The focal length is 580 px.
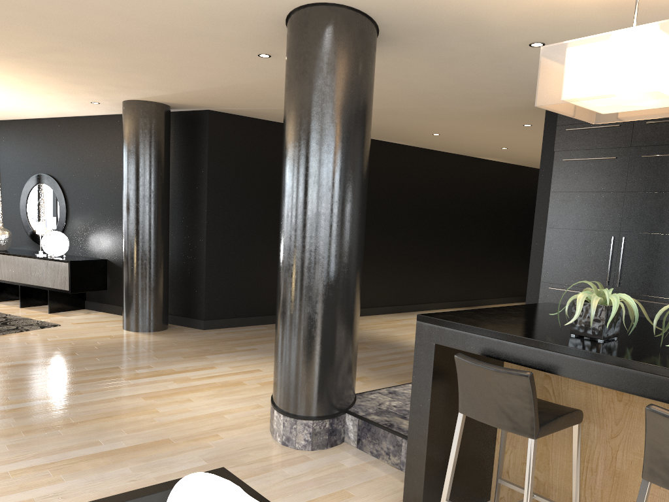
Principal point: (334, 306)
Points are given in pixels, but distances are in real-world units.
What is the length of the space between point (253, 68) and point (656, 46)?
11.6ft

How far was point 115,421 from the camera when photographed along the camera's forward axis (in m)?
4.08

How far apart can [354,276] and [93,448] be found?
1.98 metres

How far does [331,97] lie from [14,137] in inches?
291

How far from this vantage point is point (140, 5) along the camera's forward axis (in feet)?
11.7

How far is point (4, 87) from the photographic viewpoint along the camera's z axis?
6.39m

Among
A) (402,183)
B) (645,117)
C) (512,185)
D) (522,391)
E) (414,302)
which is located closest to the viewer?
(522,391)

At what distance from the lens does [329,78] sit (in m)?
3.43

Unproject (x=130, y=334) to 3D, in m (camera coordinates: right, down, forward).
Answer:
(-2.45, 0.34, 6.93)

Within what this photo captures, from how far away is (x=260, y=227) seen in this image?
774cm

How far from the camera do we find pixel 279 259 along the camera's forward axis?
3811 millimetres

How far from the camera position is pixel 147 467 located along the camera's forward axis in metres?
3.39

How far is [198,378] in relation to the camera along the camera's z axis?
5243 mm

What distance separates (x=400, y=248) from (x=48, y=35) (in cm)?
621

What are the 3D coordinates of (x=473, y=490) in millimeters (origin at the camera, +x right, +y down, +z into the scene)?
(743, 986, 3088)

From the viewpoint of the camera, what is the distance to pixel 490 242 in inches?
434

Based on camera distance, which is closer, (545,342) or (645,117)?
(545,342)

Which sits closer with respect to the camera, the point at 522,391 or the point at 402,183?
the point at 522,391

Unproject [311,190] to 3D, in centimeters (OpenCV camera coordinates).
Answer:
(-14, -71, 353)

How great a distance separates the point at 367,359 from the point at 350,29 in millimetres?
3674

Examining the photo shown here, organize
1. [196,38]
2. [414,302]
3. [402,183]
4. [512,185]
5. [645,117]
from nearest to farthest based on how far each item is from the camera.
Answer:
[645,117] < [196,38] < [402,183] < [414,302] < [512,185]

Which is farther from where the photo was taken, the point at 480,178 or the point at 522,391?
the point at 480,178

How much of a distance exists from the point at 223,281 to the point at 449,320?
5262 mm
